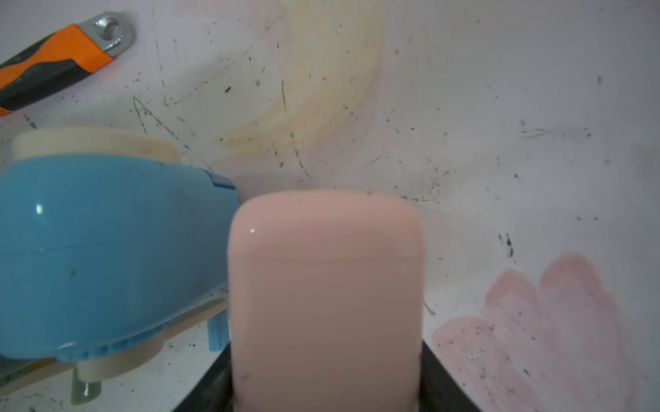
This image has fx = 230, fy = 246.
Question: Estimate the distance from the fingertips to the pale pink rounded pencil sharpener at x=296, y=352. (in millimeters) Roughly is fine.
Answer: 37 mm

